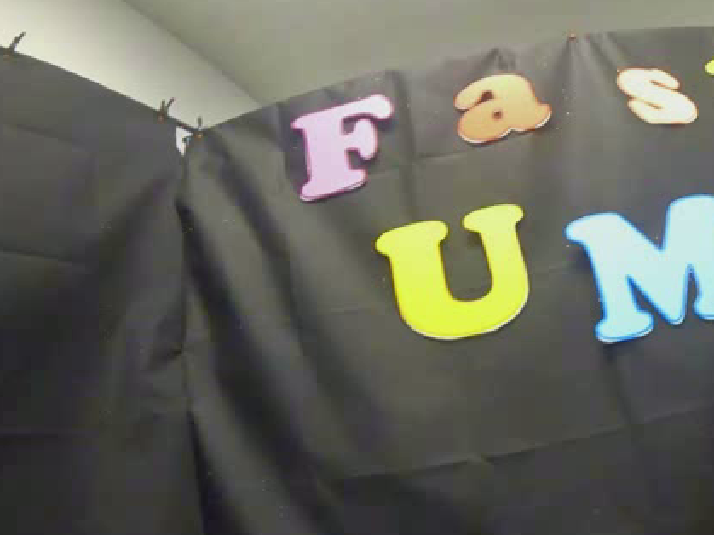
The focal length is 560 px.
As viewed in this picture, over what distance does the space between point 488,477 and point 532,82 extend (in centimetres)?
105.8

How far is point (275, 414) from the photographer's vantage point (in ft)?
3.581

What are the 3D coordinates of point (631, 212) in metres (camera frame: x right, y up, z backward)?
(0.558, 0.160, -1.071)

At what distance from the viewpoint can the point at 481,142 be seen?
1.240 metres

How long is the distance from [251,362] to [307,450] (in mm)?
244

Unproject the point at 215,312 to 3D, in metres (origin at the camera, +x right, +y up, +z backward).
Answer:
(-0.316, -0.104, -1.223)

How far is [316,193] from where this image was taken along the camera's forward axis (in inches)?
51.21

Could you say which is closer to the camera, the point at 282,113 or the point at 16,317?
the point at 16,317

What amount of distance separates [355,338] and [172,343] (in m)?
0.413

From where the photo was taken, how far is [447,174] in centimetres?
123.0

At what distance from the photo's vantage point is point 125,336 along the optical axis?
3.547 feet

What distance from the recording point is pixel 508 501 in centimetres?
91.2

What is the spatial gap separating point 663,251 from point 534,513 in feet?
2.150

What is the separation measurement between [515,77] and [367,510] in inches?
47.15

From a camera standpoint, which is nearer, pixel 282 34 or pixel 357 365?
pixel 357 365

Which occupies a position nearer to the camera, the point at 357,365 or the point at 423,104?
the point at 357,365

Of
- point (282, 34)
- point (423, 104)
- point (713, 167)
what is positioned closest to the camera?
point (713, 167)

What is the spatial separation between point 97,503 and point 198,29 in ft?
8.290

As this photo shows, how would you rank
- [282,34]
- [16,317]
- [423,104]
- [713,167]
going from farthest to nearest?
[282,34] → [423,104] → [713,167] → [16,317]

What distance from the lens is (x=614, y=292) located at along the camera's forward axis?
101.4 cm

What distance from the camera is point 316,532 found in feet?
3.270

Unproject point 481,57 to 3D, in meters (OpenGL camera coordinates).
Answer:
(0.296, 0.652, -1.356)

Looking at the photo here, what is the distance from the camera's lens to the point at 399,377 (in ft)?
3.500
